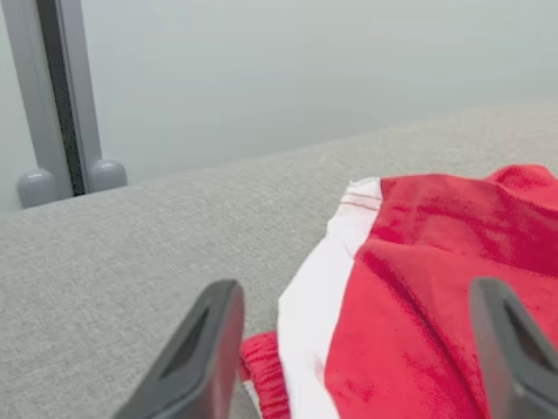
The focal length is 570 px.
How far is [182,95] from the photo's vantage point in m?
0.72

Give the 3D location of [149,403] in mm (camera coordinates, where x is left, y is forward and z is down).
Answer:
(17, 78, 26)

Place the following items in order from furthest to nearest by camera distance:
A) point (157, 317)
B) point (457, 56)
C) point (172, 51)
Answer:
point (457, 56)
point (172, 51)
point (157, 317)

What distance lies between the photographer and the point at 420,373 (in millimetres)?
188

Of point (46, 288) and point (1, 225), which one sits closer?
point (46, 288)

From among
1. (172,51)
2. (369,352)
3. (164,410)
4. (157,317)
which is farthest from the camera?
(172,51)

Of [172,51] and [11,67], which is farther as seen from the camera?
[172,51]

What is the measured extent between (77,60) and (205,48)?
0.463ft

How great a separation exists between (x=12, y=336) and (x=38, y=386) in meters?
0.04

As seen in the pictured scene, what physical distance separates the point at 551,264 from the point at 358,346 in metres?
0.08

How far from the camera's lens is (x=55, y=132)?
0.68 metres

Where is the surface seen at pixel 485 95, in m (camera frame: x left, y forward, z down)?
(-0.371, 1.007, -0.206)

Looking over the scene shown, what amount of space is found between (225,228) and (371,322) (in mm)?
155

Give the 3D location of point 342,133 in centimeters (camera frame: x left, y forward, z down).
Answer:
(-9.8, 87.8, -11.5)

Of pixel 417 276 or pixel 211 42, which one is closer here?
pixel 417 276

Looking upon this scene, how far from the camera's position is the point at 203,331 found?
9.1cm

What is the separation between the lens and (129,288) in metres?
0.29

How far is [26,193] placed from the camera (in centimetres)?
68.7

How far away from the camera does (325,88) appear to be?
32.48 inches

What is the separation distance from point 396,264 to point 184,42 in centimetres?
53.9

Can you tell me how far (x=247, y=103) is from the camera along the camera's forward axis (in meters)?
0.77

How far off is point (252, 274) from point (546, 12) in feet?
3.06

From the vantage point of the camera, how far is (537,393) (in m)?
0.07
